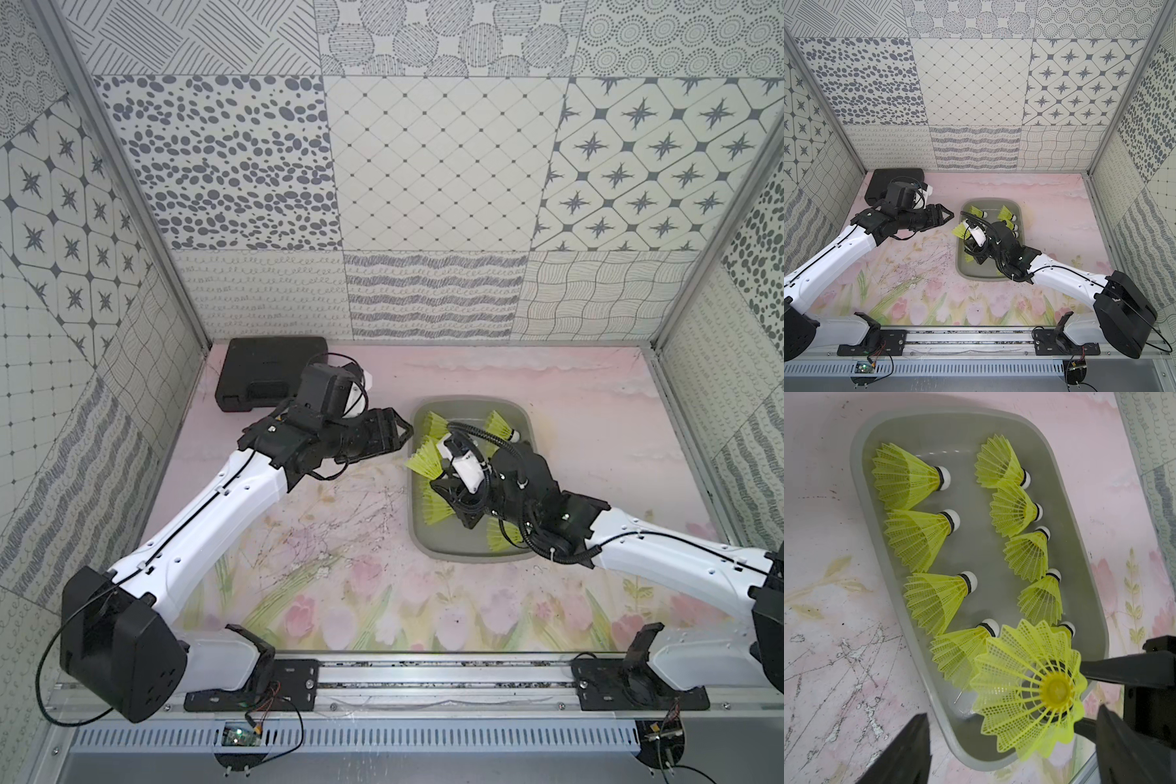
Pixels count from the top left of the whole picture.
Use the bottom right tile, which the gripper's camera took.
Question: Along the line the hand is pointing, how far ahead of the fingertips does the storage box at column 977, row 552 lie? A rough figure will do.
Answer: It's 26 cm.

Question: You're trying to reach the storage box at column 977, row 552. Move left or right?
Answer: Pretty sure it's left.

